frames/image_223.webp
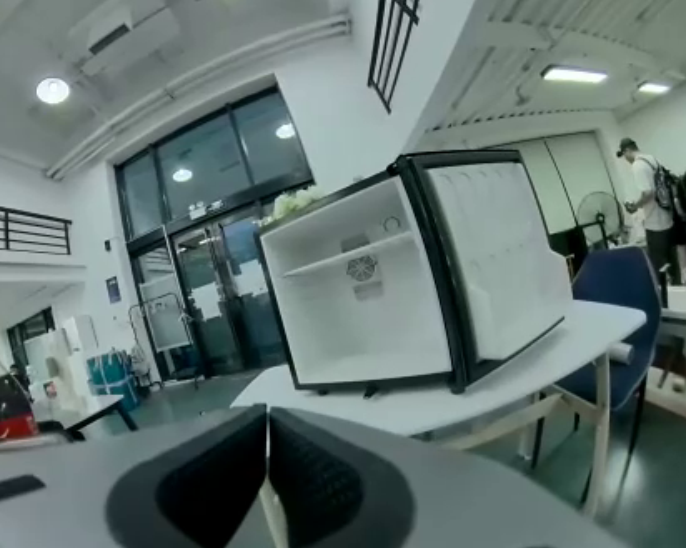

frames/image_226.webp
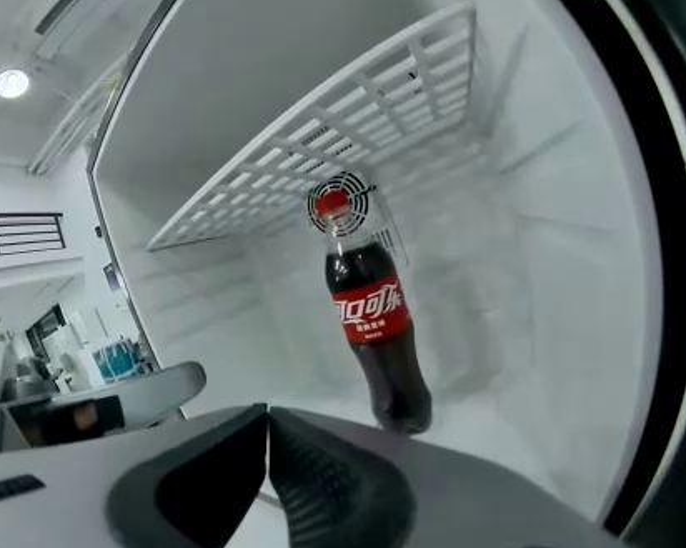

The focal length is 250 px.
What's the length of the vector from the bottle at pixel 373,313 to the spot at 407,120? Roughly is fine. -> 0.2 m
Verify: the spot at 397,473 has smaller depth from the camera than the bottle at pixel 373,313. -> yep
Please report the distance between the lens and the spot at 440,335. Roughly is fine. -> Estimated at 0.3 m.
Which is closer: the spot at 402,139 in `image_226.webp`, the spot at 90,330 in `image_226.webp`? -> Looks like the spot at 402,139 in `image_226.webp`.
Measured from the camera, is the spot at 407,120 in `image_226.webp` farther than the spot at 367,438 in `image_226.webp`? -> yep
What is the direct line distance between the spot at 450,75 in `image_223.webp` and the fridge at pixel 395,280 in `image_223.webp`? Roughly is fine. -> Around 2.5 m.
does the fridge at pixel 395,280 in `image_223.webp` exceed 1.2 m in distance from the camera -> nope
